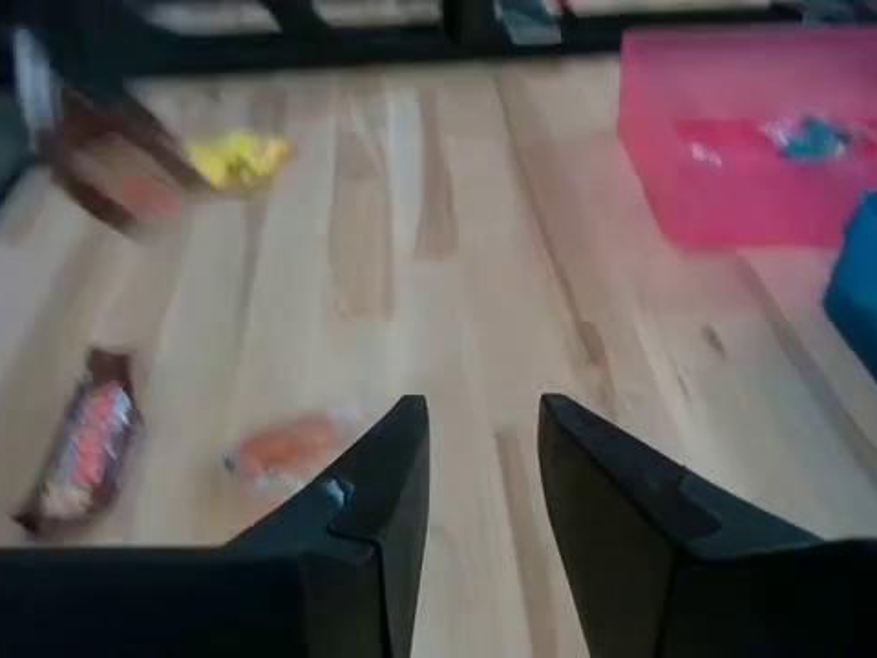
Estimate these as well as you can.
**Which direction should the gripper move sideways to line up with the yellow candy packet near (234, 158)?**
left

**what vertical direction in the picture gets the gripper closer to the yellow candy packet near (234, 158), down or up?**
up

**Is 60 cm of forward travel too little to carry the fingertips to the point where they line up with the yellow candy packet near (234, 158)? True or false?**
False.

